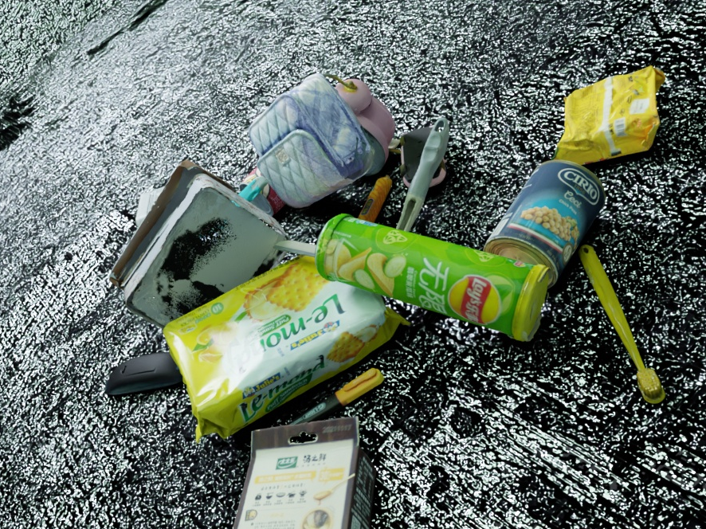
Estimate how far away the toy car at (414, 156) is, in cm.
92.9
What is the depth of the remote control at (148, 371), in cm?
91.3
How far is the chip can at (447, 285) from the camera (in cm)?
70.5
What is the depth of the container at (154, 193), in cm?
108.5
